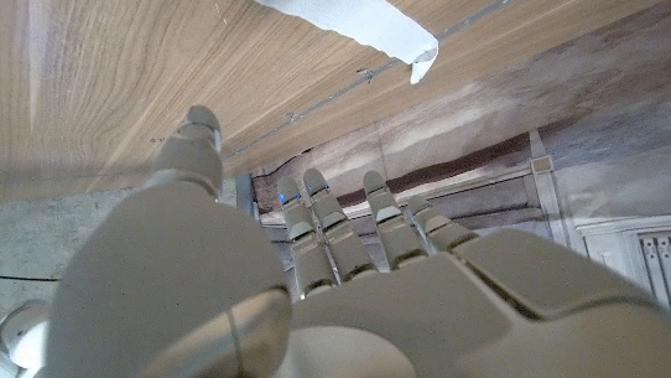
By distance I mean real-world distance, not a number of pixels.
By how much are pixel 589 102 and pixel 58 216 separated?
3.887 feet

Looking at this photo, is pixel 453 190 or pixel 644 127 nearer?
pixel 644 127

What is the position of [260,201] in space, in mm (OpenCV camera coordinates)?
(-303, 48, 1087)

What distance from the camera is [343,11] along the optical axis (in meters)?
0.267

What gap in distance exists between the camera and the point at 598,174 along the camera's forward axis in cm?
45.9

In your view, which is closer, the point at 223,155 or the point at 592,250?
the point at 592,250

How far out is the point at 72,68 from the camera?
0.788 ft

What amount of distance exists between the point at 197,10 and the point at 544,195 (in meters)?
0.560

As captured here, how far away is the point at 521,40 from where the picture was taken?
444 mm

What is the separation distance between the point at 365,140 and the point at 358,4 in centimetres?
49.8

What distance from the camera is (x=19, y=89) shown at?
0.818ft

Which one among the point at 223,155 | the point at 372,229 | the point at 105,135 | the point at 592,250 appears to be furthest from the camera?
the point at 372,229

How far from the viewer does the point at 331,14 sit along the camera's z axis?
26.6 centimetres

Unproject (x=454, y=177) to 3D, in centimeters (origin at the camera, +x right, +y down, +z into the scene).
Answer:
(25.1, -2.0, 60.5)

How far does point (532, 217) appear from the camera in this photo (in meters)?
0.508

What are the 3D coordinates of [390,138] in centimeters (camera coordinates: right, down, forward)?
(13.5, -11.4, 70.9)

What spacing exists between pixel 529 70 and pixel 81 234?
111.7 cm

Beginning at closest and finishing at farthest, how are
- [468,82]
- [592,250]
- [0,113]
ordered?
[0,113], [592,250], [468,82]

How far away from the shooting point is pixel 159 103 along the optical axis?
34.4 centimetres

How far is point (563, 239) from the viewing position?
486 millimetres

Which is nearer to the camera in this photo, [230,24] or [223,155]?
[230,24]

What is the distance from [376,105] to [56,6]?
49.5 centimetres

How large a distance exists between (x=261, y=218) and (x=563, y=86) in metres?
0.934
